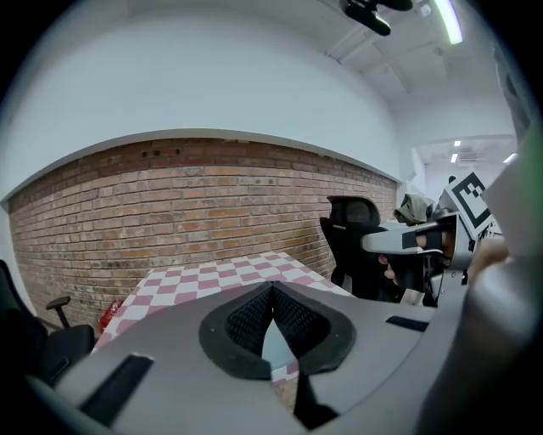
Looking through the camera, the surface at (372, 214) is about 20.5 inches away.
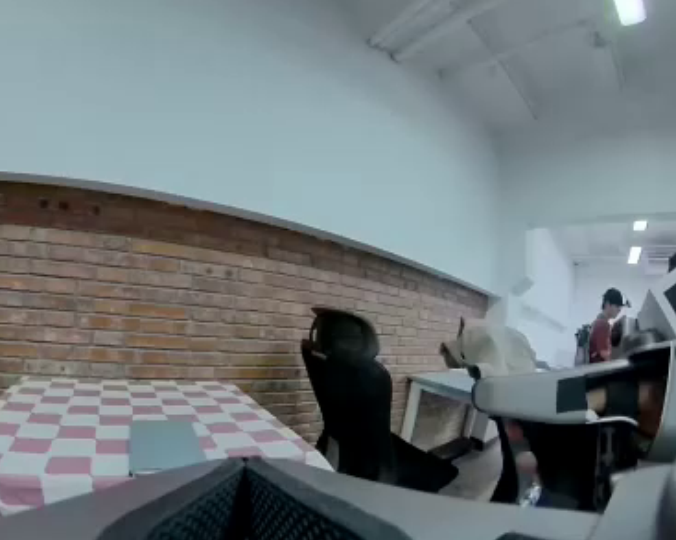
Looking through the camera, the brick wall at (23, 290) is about 20.9 inches away.
